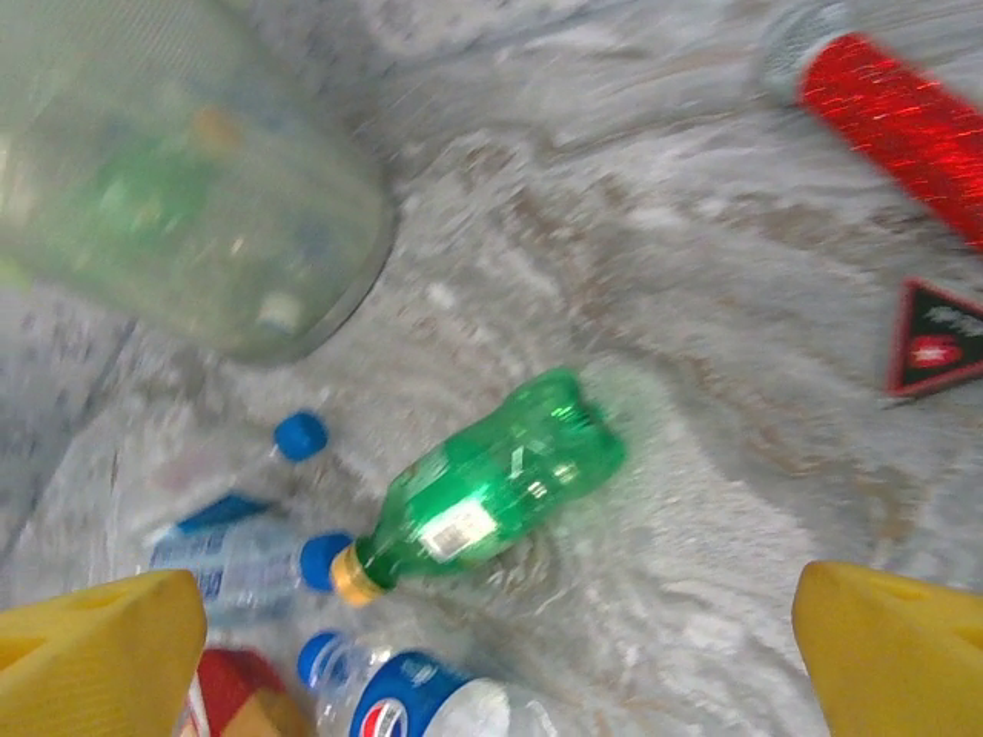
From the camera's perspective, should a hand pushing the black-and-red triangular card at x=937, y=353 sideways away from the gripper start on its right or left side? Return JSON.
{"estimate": "left"}
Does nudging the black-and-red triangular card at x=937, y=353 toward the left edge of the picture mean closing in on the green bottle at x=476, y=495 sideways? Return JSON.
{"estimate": "yes"}
